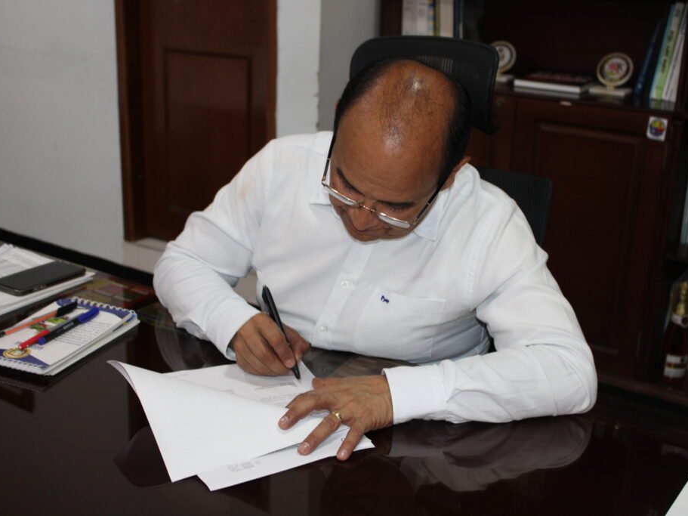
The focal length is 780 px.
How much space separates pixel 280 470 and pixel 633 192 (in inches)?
79.1

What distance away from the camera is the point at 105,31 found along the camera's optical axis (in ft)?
12.0

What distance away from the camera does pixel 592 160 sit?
109 inches

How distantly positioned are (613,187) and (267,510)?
6.87ft

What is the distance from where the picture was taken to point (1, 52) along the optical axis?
4.05 meters

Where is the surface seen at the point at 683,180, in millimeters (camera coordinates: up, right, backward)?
(272, 1186, -2726)

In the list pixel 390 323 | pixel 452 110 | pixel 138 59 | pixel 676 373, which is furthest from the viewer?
pixel 138 59

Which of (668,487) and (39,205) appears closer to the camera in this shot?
(668,487)

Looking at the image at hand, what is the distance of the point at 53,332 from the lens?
145 cm

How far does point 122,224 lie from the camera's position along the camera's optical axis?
12.8 feet

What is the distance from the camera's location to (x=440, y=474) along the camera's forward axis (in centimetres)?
114

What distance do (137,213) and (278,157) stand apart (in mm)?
2388

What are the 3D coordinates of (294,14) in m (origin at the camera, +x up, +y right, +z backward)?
(0.95, -0.19, -3.05)

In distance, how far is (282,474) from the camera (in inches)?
44.1

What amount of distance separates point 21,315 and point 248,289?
200cm

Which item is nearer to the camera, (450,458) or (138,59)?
(450,458)

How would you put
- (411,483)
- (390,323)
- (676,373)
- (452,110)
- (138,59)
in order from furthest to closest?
(138,59) > (676,373) > (390,323) > (452,110) > (411,483)

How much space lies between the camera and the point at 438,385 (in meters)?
1.29

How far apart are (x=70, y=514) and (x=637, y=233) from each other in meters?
2.27

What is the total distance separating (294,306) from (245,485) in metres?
0.65

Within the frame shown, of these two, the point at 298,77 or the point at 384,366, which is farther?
the point at 298,77

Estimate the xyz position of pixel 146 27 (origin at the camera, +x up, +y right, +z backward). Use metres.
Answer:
(1.09, -0.93, -3.68)

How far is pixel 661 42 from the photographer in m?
2.76
